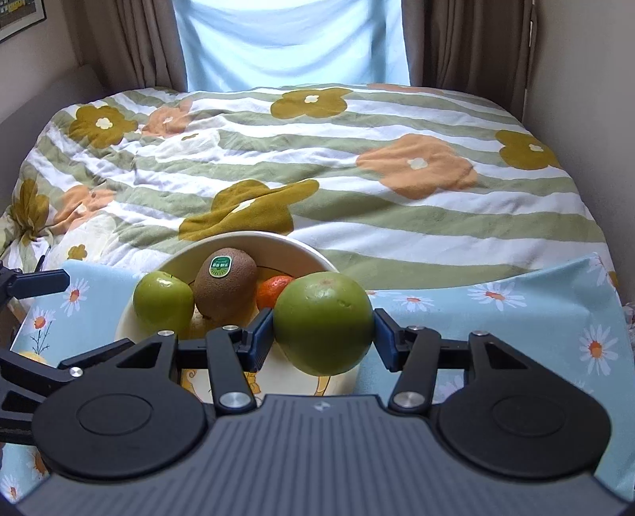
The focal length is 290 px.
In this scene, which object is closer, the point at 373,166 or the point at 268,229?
the point at 268,229

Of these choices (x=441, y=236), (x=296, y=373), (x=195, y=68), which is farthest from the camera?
(x=195, y=68)

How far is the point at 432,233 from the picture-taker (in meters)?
0.53

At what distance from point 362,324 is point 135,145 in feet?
3.70

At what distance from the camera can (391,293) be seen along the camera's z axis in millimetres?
265

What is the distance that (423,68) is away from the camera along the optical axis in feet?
3.58

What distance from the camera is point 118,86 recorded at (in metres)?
1.15

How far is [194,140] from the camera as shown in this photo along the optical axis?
856mm

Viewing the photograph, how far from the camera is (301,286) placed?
0.13 m

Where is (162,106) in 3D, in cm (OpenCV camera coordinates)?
(-71.0, -61.7, 108.7)

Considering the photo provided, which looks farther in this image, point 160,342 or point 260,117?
point 260,117

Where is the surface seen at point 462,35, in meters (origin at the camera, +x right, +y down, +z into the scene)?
(0.594, -0.871, 0.898)

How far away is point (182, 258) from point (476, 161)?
708 mm

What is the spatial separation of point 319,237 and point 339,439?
49.2cm

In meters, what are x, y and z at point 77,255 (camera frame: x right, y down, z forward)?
(-0.610, 0.028, 0.557)

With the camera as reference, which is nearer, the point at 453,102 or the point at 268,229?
the point at 268,229

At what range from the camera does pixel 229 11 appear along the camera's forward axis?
1.05m

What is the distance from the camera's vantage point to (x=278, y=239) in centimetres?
25.1

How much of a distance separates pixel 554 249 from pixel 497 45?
3.289 feet

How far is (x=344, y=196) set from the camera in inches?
22.82

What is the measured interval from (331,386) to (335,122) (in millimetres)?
796

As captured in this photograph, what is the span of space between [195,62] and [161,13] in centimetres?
36.8

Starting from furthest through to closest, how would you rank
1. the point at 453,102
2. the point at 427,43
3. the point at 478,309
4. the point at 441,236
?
1. the point at 427,43
2. the point at 453,102
3. the point at 441,236
4. the point at 478,309
